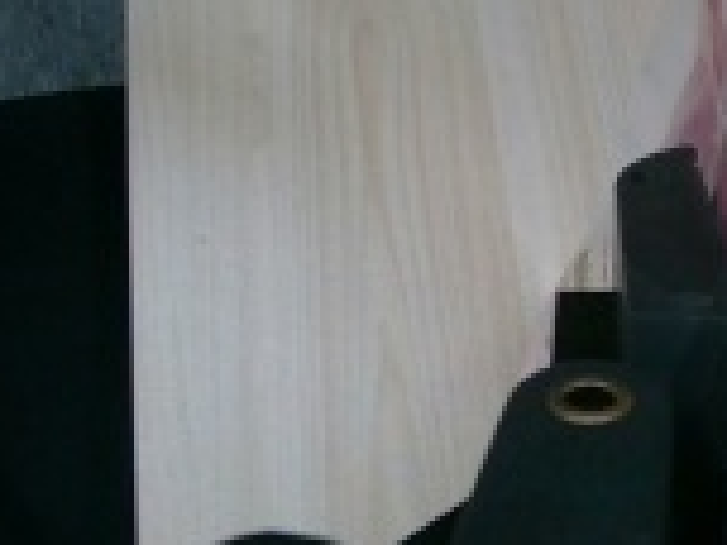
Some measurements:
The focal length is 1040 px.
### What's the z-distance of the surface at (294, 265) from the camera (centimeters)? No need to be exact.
Approximately 31 cm.

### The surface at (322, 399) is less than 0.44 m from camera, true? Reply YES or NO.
YES

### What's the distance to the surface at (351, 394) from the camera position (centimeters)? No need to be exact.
Approximately 30 cm.

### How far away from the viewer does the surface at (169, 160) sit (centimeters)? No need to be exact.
The depth is 32 cm.

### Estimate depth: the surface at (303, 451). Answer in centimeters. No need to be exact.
Roughly 29 cm.

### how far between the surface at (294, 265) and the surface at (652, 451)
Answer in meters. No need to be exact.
They're about 0.25 m apart.

